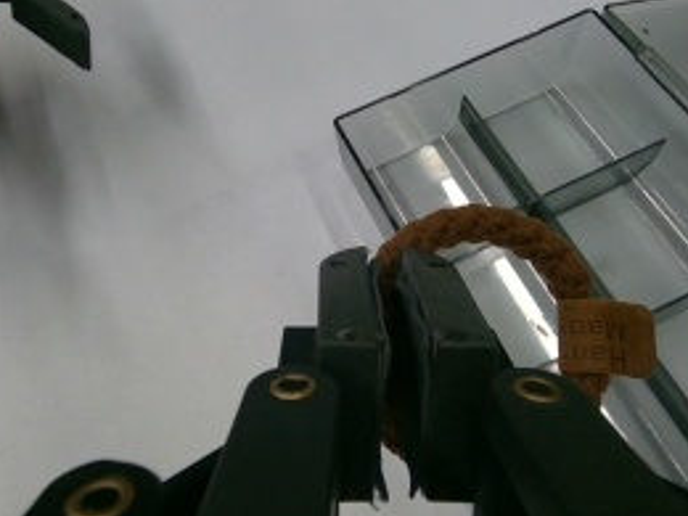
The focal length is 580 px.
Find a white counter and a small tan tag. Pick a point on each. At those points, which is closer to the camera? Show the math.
White counter: pixel (160, 263), depth ≈ 27.2 cm
Small tan tag: pixel (607, 337), depth ≈ 8.6 cm
Comparison: 8.6 < 27.2
Closer to the camera: small tan tag
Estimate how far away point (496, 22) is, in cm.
30.7
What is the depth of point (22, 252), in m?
0.286
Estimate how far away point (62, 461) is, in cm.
23.7
